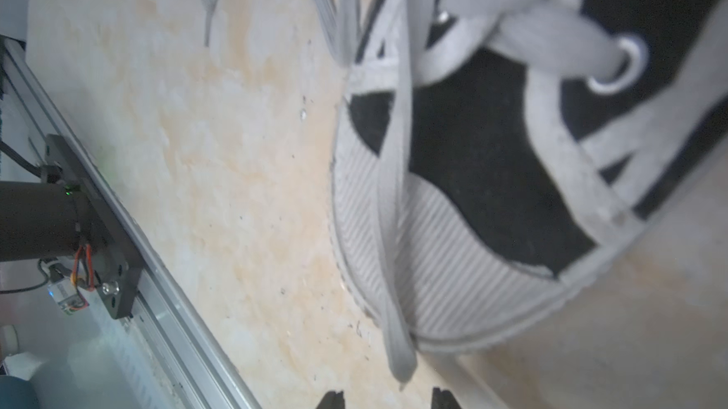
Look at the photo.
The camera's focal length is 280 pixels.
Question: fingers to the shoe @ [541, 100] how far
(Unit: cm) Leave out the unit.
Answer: 9.1

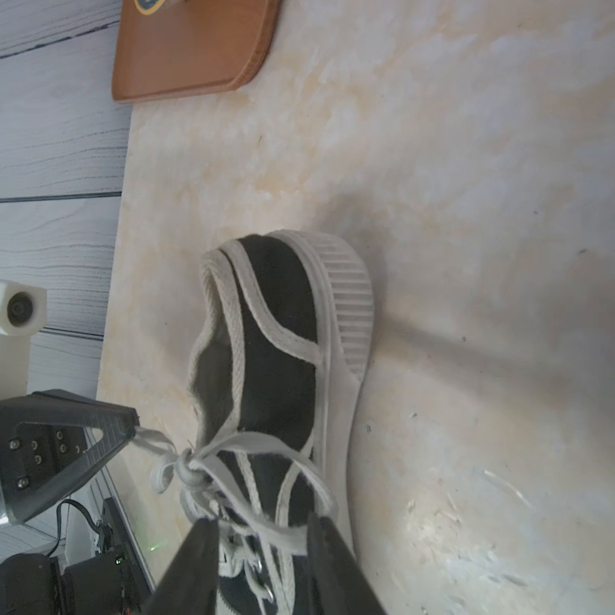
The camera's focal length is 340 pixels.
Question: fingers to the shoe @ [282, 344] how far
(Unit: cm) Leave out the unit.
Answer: 6.4

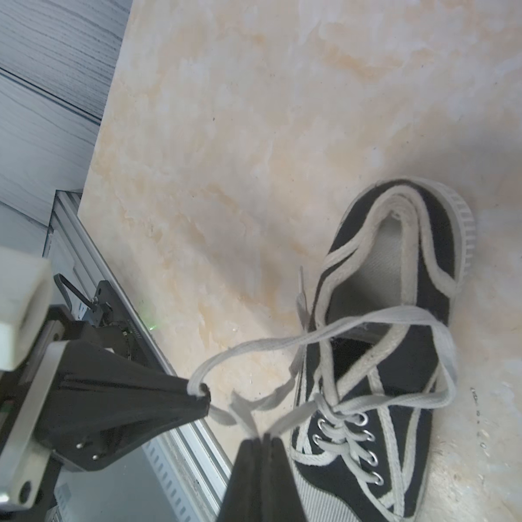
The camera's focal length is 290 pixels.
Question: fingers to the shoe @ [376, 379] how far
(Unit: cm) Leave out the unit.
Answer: 7.5

